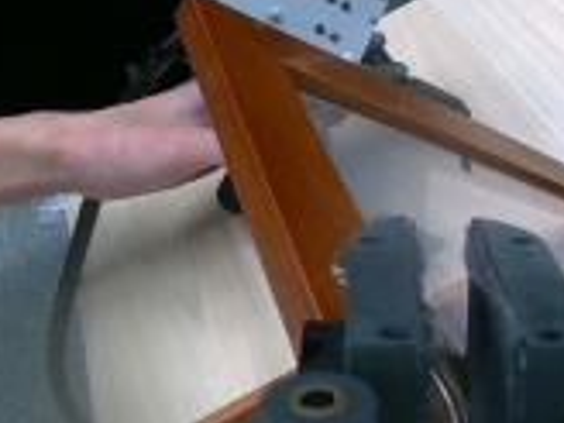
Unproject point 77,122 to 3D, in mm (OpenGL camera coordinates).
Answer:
(-102, 45, -395)

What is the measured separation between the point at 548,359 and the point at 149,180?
1.054 feet

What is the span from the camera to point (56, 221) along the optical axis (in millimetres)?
1707

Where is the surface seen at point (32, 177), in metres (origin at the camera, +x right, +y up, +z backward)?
(-0.126, 0.017, -0.404)

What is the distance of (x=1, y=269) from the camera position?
1680 mm

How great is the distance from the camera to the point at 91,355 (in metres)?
0.445

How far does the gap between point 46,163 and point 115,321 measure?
0.353 feet

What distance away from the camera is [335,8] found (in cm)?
33.9

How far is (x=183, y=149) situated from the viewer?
0.370 m

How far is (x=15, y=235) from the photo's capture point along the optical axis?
1.739 meters

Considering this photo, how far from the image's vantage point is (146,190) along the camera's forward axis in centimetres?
39.0

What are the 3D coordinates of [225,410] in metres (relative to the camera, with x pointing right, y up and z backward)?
(-0.022, -0.081, -0.304)

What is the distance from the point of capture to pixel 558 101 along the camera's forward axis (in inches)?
16.44

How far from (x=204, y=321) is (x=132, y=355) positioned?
1.81 inches

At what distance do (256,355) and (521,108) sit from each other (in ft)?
0.679

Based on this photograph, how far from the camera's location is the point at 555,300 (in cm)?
8.2

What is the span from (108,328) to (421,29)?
282 mm
